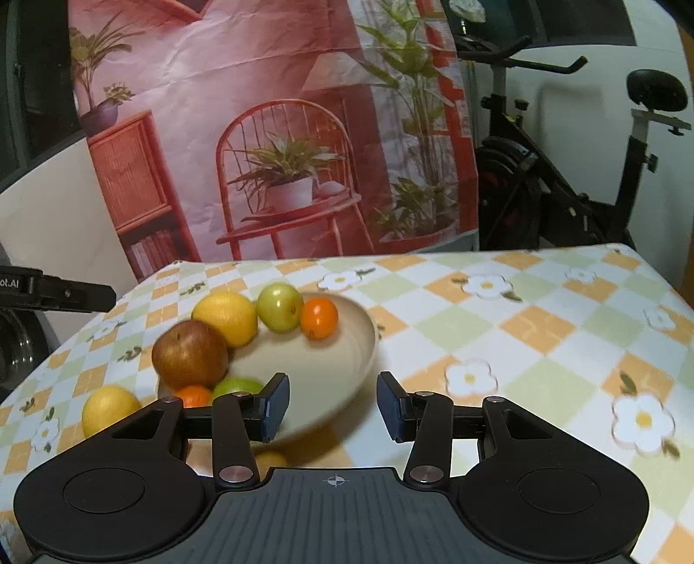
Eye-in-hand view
The spot at (x=509, y=159) is at a depth of 98.7 cm.
Of the spot at (x=209, y=188) and the spot at (x=103, y=340), the camera is closer to the spot at (x=103, y=340).
The 3D distance between the spot at (x=381, y=345) and the spot at (x=509, y=159) comes to 109.9 cm.
From where the picture was taken, the spot at (x=299, y=339) is about 30.6 cm away.
In camera coordinates, the spot at (x=381, y=345) has a depth of 28.0 cm.
Of the two, the spot at (x=189, y=133) and the spot at (x=517, y=367), the farther is the spot at (x=189, y=133).
